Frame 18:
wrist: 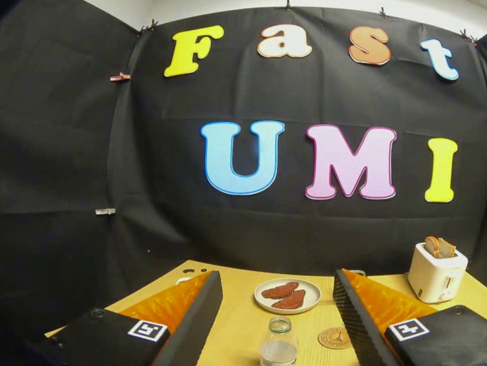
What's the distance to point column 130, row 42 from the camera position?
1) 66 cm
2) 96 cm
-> 2
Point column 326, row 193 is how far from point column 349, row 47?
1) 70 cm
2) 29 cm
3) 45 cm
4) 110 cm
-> 1
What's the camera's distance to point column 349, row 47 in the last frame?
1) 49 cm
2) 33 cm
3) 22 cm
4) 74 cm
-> 4
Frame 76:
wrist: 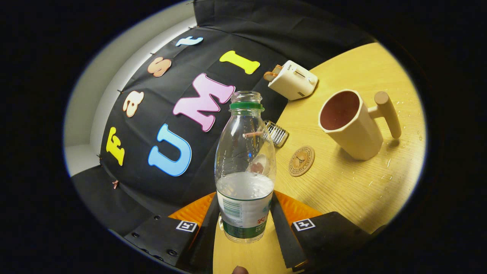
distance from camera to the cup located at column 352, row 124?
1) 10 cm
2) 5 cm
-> 1
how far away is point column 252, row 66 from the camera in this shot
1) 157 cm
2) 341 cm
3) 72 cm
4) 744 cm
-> 3
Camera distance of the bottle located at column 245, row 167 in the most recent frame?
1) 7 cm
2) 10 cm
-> 2
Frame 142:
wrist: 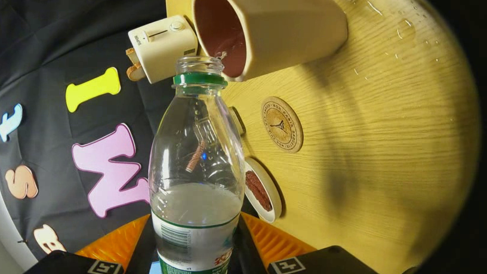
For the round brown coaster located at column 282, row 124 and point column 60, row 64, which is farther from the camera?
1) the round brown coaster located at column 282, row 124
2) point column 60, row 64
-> 2
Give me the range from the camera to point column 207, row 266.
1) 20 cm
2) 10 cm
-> 2
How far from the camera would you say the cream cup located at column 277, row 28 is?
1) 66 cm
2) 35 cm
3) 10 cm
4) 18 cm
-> 3
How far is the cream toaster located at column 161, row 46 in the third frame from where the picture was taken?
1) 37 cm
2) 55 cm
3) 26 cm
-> 1
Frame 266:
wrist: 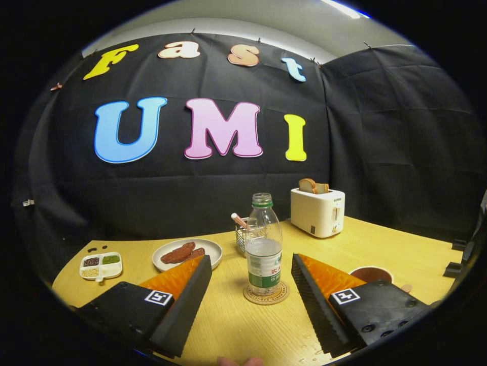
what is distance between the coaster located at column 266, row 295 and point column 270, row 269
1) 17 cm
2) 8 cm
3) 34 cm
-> 2
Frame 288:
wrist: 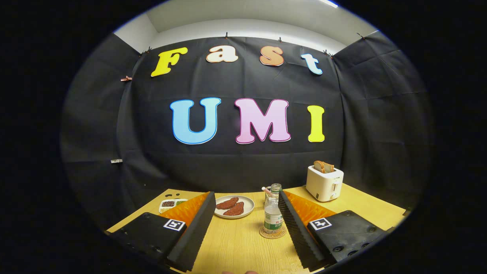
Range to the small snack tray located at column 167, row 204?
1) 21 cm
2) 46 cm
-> 2
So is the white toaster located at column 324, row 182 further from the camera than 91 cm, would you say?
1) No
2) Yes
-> 1
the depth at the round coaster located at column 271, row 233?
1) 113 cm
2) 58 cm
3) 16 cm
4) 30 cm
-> 4
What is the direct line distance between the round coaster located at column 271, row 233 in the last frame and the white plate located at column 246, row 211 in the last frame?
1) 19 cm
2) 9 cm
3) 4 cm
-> 1
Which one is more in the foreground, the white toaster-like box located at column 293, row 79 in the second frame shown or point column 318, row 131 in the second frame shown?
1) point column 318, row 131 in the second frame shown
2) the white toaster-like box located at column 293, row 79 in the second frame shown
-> 1
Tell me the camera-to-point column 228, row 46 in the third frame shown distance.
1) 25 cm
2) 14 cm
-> 2
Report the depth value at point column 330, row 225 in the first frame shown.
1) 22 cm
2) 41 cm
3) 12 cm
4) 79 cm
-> 4
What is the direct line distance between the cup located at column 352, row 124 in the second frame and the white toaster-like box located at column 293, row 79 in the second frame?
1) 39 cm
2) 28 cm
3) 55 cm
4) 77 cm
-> 1
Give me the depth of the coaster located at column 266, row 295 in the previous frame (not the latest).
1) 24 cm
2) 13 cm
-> 1
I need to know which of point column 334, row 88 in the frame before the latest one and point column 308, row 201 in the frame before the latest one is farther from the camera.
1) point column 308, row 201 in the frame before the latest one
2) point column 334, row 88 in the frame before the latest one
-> 2
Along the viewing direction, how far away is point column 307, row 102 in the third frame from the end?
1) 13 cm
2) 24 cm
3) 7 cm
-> 2
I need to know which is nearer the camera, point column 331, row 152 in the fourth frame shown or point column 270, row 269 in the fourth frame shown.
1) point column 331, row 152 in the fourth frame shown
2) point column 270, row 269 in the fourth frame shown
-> 2
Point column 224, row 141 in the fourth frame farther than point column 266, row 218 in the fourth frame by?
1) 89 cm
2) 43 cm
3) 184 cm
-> 2
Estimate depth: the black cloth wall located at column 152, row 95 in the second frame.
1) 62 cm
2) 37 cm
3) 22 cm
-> 1
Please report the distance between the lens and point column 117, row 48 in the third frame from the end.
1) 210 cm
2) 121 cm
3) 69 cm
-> 3
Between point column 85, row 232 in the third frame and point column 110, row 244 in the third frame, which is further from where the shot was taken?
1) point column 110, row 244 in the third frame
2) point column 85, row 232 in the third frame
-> 2
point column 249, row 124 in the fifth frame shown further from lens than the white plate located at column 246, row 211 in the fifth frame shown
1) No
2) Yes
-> 2
